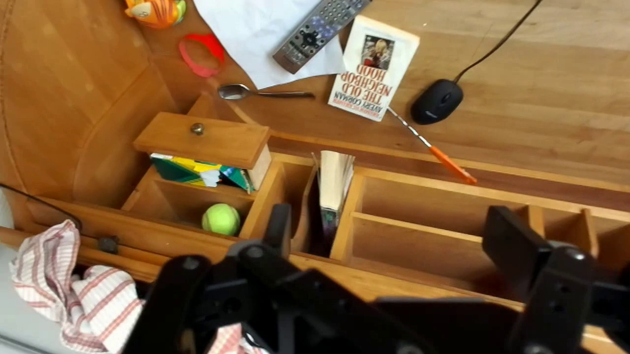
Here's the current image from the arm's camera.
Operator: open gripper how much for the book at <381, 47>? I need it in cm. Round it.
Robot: 10 cm.
